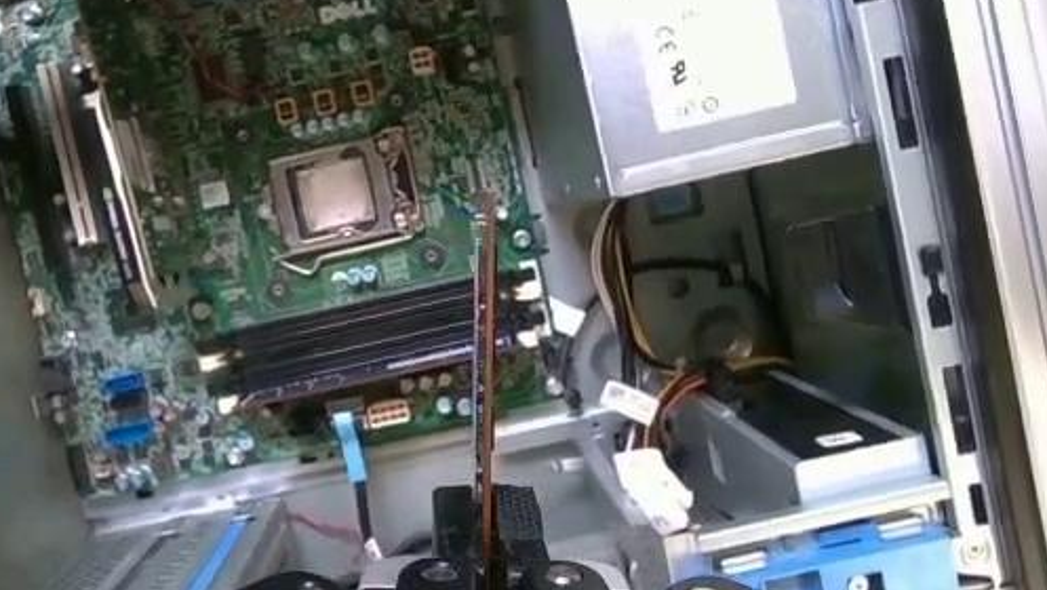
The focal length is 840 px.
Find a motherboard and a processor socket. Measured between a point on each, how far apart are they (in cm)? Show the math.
Motherboard: at (243, 165), depth ≈ 39.7 cm
Processor socket: at (346, 197), depth ≈ 39.1 cm
Gap in the image plane ≈ 5.2 cm
Depth gap = 39.7 − 39.1 = 0.6 cm
Straight-line distance = √(gap in the image plane² + depth gap²) = √(5.2² + 0.6²) = 5.2 cm
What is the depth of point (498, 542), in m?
0.14
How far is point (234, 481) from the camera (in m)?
0.41
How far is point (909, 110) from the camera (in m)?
0.24
